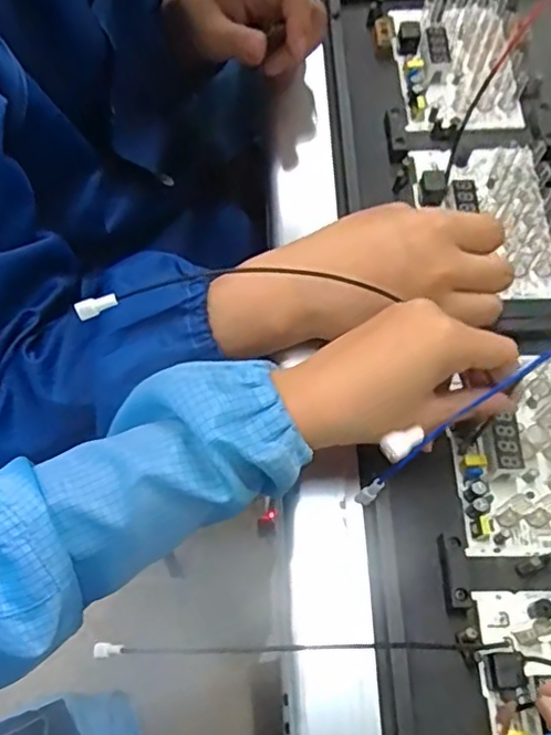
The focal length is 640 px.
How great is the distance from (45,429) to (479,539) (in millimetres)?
289

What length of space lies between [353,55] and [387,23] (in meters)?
0.043

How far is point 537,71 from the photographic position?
0.586m

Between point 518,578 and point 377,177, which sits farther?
point 377,177

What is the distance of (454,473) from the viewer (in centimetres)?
41.4

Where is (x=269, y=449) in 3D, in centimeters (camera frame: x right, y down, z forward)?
(-0.4, 4.4, 33.0)

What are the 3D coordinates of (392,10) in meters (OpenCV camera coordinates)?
(0.092, -0.290, 0.628)

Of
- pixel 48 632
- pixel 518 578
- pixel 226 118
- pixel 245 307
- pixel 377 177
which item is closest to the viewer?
pixel 48 632

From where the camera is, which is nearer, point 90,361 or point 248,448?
point 248,448

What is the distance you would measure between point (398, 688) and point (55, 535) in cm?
21.5

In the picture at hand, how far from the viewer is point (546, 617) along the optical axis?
361 millimetres

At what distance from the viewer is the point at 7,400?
436 millimetres

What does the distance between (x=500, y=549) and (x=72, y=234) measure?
0.406m

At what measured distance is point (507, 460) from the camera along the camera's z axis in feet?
1.305

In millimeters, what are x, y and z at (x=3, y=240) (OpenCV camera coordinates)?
(-176, -78, 418)

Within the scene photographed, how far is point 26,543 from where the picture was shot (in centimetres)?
31.9

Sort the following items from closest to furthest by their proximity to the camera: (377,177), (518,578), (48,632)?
1. (48,632)
2. (518,578)
3. (377,177)

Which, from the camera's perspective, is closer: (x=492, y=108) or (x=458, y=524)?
(x=458, y=524)

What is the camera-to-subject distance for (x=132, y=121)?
0.613 meters

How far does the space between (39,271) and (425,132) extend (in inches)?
12.58

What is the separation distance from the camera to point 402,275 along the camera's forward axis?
40.5 centimetres

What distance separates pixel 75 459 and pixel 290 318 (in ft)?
0.531

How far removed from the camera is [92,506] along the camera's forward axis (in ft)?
1.101
